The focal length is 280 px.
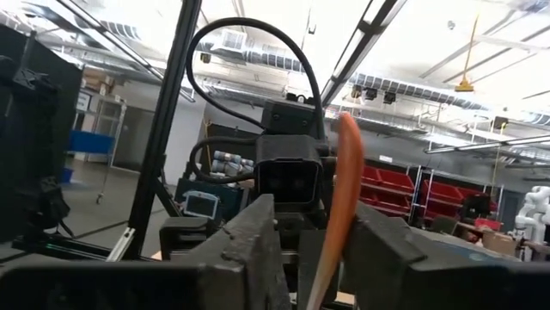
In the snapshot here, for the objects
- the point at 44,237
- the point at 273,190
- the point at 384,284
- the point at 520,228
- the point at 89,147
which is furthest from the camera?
the point at 89,147

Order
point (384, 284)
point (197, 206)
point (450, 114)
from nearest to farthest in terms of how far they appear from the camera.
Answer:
point (384, 284) → point (197, 206) → point (450, 114)

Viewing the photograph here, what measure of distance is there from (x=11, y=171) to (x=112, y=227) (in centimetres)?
106.9

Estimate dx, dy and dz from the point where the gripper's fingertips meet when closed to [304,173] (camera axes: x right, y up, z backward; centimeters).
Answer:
(1.0, 0.6, -9.4)

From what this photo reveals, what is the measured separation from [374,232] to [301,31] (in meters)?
3.668

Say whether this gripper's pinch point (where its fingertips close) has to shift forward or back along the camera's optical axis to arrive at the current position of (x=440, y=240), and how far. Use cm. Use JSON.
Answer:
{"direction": "forward", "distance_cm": 32.8}

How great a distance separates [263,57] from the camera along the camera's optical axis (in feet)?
11.952

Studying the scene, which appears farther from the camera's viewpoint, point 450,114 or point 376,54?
point 450,114

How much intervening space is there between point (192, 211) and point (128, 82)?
297.9 cm

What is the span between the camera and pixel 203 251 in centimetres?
6.3

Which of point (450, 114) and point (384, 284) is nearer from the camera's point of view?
point (384, 284)

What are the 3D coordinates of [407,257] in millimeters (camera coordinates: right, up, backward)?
(28, -22, -59)

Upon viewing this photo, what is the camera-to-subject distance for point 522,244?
271.4 centimetres

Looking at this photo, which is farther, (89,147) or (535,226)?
(89,147)

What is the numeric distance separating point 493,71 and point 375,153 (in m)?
1.934

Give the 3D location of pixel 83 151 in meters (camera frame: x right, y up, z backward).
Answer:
(-2.216, 0.051, -3.168)

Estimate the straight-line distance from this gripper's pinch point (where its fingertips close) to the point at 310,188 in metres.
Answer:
0.102

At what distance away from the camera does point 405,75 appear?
12.060 ft

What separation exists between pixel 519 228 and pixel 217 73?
13.758 ft

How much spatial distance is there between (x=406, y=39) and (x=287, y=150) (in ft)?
11.439

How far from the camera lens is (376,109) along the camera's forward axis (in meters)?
4.443

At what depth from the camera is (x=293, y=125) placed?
25.2 centimetres

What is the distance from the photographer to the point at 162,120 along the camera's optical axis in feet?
2.130

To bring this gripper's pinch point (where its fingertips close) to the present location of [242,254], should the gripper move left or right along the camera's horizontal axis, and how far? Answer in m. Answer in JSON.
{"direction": "left", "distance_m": 0.018}

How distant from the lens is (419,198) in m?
3.987

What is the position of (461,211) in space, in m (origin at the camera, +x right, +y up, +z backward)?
(2.592, -0.767, -3.856)

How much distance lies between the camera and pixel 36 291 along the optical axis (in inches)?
1.40
